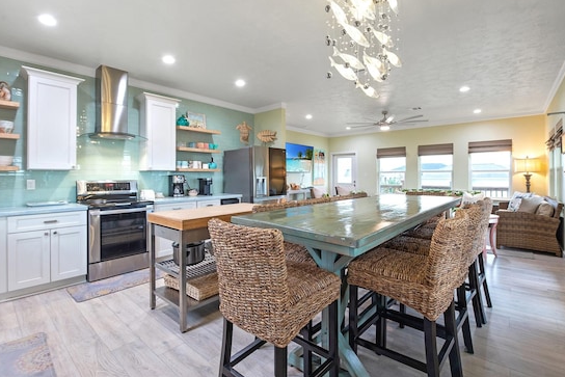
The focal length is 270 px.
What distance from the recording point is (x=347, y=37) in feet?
9.89

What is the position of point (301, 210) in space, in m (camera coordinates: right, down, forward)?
(0.14, 0.16, 2.03)

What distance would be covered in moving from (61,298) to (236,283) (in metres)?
2.71

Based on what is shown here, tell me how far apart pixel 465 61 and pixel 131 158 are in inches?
190

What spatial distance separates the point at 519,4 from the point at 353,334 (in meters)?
3.05

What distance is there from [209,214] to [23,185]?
2.59 metres

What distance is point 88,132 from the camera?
3.62 m

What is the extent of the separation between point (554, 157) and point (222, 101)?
6.26 m

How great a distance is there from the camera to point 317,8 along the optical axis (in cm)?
243

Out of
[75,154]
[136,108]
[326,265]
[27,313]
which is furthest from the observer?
[136,108]

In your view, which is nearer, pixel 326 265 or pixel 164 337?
pixel 326 265

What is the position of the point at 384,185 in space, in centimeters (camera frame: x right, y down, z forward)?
(307, -10, 833)

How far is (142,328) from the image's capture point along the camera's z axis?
2205 millimetres

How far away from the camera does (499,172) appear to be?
22.0 feet

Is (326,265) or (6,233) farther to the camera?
(6,233)

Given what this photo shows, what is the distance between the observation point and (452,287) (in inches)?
57.7

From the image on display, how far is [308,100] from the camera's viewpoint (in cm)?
525

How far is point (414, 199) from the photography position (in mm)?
3089

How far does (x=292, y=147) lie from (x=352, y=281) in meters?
6.48

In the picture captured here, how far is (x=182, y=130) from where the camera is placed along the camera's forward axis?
4.66m

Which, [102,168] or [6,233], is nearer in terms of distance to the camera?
[6,233]

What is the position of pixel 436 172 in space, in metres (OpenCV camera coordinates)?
(4.14, -0.42, 7.49)

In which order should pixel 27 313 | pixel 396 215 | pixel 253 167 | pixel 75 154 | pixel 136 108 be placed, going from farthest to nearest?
pixel 253 167 → pixel 136 108 → pixel 75 154 → pixel 27 313 → pixel 396 215
